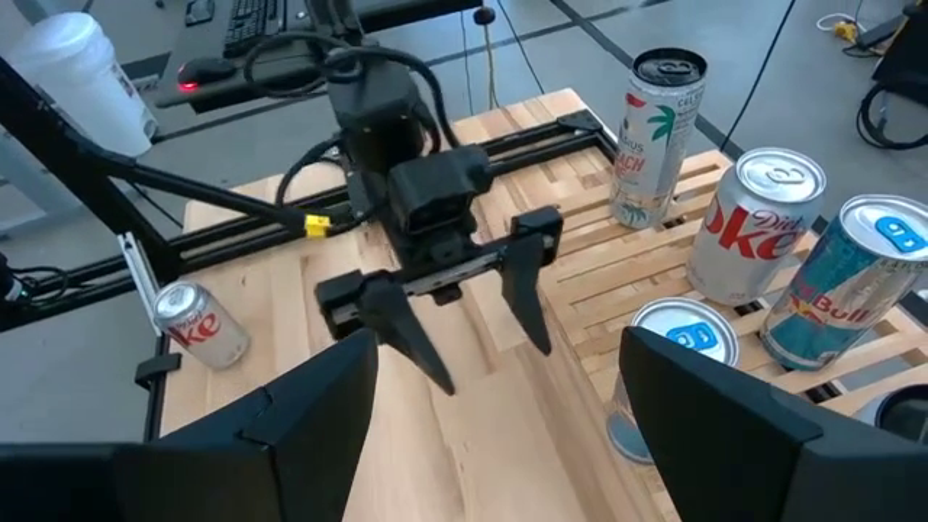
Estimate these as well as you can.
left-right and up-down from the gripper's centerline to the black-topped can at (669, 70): 14.8 cm to the right, 6.9 cm up
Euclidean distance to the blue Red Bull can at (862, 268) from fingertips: 27.3 cm
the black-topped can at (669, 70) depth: 35.6 cm
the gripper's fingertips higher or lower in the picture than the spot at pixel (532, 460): higher
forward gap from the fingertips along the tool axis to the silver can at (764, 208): 21.0 cm
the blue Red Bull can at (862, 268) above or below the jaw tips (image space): above
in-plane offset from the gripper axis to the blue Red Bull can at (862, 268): 22.1 cm to the right, 4.1 cm down
